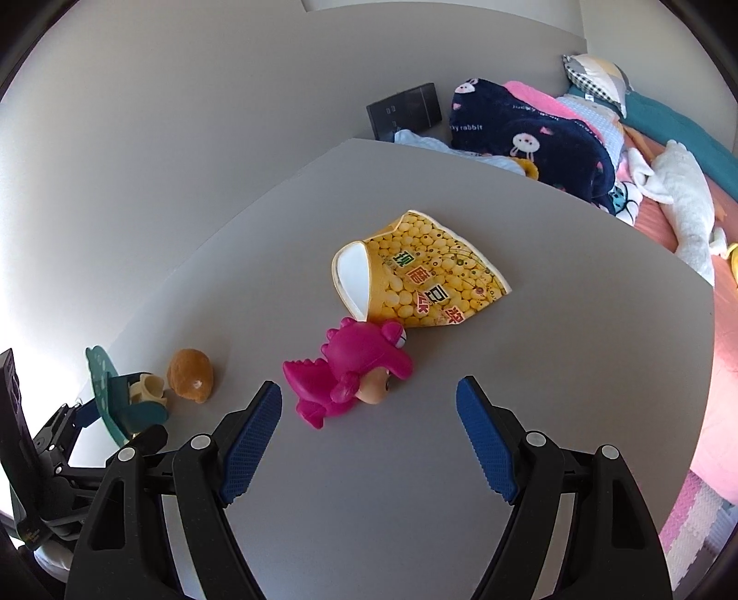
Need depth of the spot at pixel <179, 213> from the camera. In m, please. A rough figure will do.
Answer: About 0.26 m.
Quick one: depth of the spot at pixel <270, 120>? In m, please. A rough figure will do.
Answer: About 0.28 m.
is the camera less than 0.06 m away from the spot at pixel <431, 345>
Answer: No.
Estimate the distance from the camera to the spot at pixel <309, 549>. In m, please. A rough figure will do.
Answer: About 0.11 m.
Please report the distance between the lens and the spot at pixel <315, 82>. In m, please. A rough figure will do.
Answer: About 0.28 m.
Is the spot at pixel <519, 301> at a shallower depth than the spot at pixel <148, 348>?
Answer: Yes.
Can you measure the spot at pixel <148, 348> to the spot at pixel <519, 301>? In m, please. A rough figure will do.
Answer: About 0.33 m.
